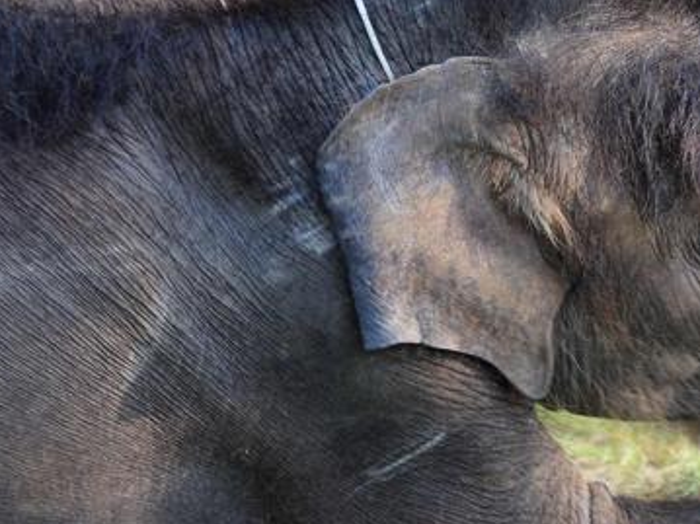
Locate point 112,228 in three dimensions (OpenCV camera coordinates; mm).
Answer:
(-441, -62, 8907)

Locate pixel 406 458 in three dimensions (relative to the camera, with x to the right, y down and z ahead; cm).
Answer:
(11, 37, 893)

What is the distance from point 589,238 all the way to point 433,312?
0.45 m

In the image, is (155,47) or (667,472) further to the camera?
(667,472)

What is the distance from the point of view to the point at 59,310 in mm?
8776

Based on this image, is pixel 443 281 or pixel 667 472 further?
pixel 667 472

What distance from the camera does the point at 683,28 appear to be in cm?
915

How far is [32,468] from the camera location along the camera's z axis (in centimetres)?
875

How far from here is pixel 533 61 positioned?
29.5 ft

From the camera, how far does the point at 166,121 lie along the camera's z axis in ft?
30.0

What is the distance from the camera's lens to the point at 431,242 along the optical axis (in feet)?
28.9

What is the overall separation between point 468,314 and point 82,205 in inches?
29.2

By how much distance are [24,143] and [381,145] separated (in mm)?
669

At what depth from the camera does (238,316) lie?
8958 millimetres

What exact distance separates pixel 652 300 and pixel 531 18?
59 cm

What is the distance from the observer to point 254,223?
903cm

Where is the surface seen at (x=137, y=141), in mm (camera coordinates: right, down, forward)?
(-401, -228, 9067)

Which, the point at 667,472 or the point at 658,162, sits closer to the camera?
the point at 658,162

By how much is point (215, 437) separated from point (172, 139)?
22.7 inches

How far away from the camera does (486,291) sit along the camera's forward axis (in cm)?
891

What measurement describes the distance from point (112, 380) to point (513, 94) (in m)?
0.91
